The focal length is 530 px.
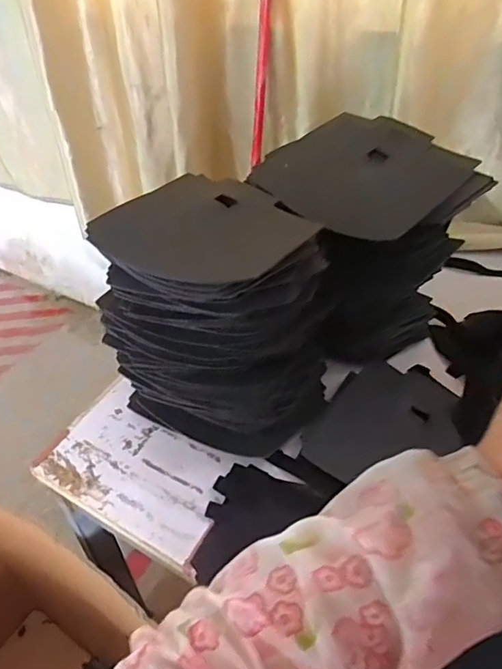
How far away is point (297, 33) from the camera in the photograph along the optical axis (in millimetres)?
1002

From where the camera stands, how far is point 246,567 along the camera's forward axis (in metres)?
0.320

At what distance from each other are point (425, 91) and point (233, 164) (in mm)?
481

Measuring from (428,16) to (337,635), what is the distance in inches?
35.18

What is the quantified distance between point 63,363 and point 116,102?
2.921ft

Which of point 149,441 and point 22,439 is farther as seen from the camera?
point 22,439

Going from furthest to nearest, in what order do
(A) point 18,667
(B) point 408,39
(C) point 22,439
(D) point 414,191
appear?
(C) point 22,439 → (A) point 18,667 → (B) point 408,39 → (D) point 414,191

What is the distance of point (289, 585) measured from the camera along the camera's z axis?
29.2cm

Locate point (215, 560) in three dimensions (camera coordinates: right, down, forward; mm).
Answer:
(-43, 264, 634)

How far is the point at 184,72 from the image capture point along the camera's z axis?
3.574 ft

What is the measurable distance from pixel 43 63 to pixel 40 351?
98.3 centimetres

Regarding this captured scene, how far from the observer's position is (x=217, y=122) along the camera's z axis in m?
1.202

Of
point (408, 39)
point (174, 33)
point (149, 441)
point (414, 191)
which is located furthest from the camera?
point (174, 33)

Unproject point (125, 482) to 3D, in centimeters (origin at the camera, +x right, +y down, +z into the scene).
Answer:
(-16.6, 19.5, 69.9)

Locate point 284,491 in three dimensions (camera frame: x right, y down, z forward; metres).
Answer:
(0.040, 0.195, 0.679)

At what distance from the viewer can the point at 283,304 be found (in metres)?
0.600

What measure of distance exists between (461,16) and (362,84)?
208 mm

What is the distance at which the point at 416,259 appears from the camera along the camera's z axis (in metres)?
0.783

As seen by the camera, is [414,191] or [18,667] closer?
[414,191]

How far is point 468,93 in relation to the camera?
928 mm

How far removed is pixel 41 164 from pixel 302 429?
1.341 metres

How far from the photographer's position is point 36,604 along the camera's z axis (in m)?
1.235
